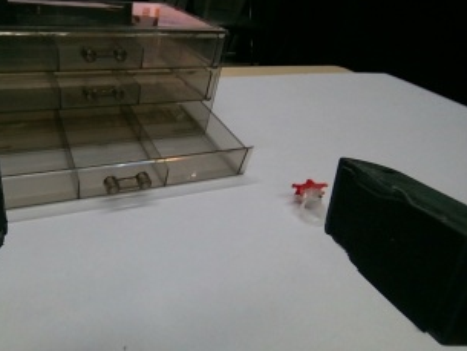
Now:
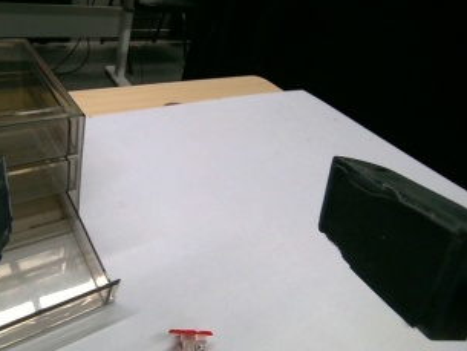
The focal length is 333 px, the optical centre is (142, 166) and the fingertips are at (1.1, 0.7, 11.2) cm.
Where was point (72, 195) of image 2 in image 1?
[207, 103]
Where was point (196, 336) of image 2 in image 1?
[314, 188]
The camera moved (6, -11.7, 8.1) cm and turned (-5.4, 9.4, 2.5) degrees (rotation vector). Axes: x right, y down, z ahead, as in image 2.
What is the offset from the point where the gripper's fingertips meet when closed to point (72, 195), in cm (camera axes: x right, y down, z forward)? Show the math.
Match in image 1: (207, 103)
Lens distortion: small
With the camera's turn undone = (207, 103) rotated by (5.4, -9.4, -2.5) degrees = (149, 70)
Parallax in y = 70 - 195 = -125 px
Pixels from centre = 70 - 166 = -96 px
Depth = (focal length * move down - pixels from centre * move ahead) / parallax = (333 * (-11.7) - (-96) * 8.1) / (-125) = (-3896.1 - (-777.6)) / (-125) = -3118.5 / (-125) = 24.9 cm
Right of the camera = (x - centre x) * depth / focal length = (72 - 142) * 24.9 / 333 = -5.2 cm
Down from the camera = (y - centre y) * depth / focal length = (195 - 166) * 24.9 / 333 = 2.2 cm
Offset = (right, down, depth) - fingertips = (-5.2, 2.2, 24.9) - (1.1, 0.7, 11.2) = (-6.3, 1.5, 13.7) cm
Would the fingertips close on that exact spot? no
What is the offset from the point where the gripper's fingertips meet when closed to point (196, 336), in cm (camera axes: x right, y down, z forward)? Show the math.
Match in image 1: (314, 188)
Lens distortion: small
With the camera's turn undone = (314, 188) rotated by (5.4, -9.4, -2.5) degrees = (250, 150)
Parallax in y = 150 - 336 = -186 px
Pixels from centre = 150 - 166 = -16 px
Depth = (focal length * move down - pixels from centre * move ahead) / parallax = (333 * (-11.7) - (-16) * 8.1) / (-186) = (-3896.1 - (-129.6)) / (-186) = -3766.5 / (-186) = 20.2 cm
Right of the camera = (x - centre x) * depth / focal length = (196 - 142) * 20.2 / 333 = 3.3 cm
Down from the camera = (y - centre y) * depth / focal length = (336 - 166) * 20.2 / 333 = 10.3 cm
Offset = (right, down, depth) - fingertips = (3.3, 10.3, 20.2) - (1.1, 0.7, 11.2) = (2.2, 9.6, 9.0) cm
Would the fingertips close on that exact spot? no
